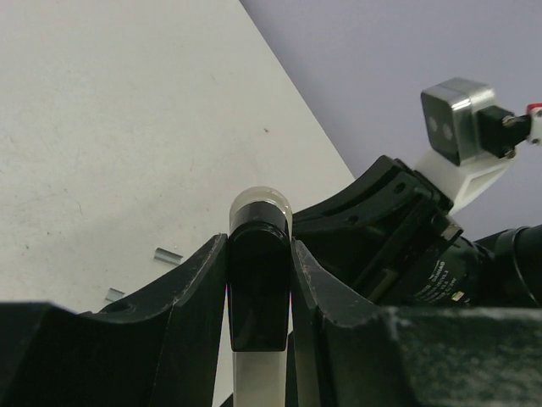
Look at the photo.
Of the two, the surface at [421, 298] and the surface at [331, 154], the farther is the surface at [331, 154].
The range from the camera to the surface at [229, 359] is 6 centimetres.
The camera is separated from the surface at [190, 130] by 55 centimetres.
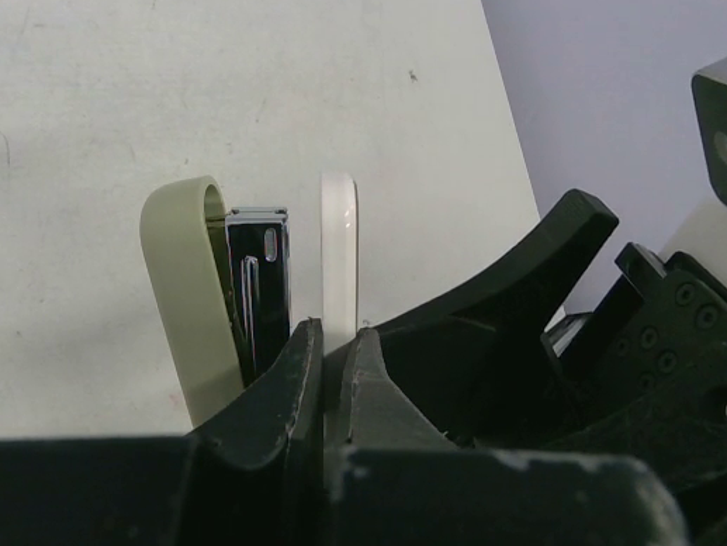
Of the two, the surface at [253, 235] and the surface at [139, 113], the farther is the surface at [139, 113].
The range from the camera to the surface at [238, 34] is 41 centimetres.
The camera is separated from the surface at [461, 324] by 18 centimetres.
